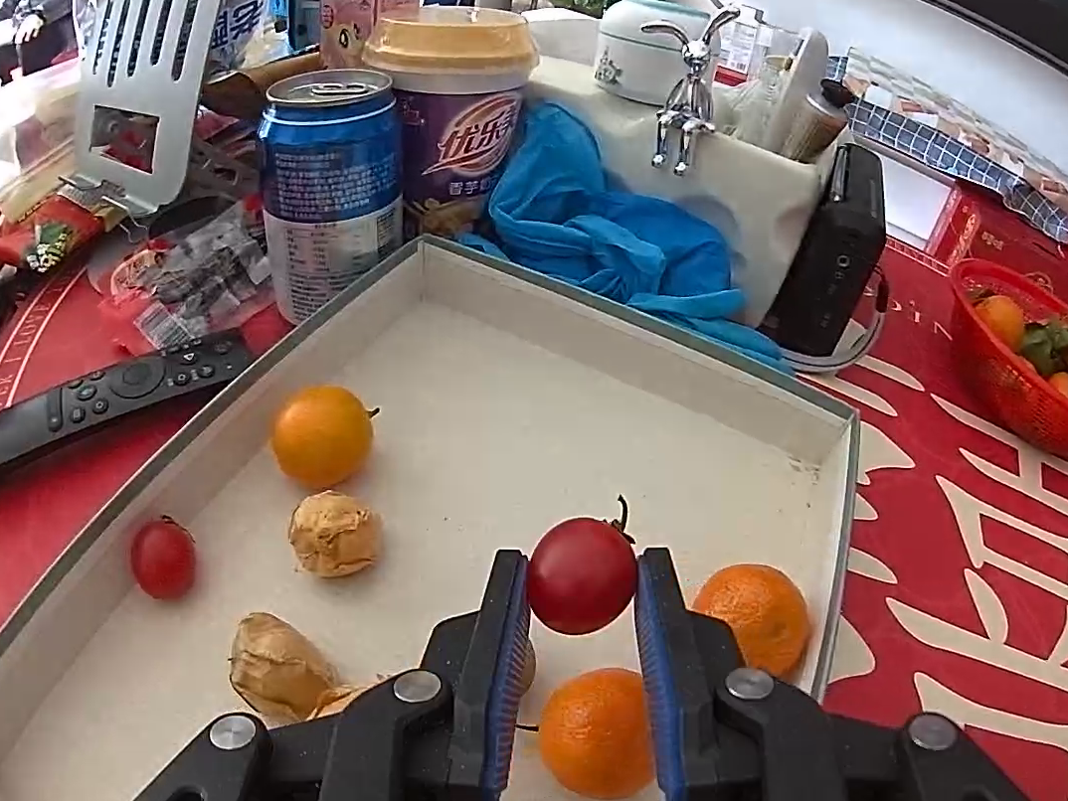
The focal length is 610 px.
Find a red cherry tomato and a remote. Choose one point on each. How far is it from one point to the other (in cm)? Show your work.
Red cherry tomato: at (582, 575), depth ≈ 10.8 cm
Remote: at (97, 400), depth ≈ 19.0 cm
Gap across the image ≈ 19.7 cm
Depth gap = 19.0 − 10.8 = 8.2 cm
Distance = √(gap across the image² + depth gap²) = √(19.7² + 8.2²) = 21.3 cm
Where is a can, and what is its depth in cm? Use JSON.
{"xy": [331, 191], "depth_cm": 21.1}
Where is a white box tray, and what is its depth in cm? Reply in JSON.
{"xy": [833, 494], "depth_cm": 21.0}
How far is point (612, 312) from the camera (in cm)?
24.8
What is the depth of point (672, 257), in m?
0.278
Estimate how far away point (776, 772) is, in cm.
5.9
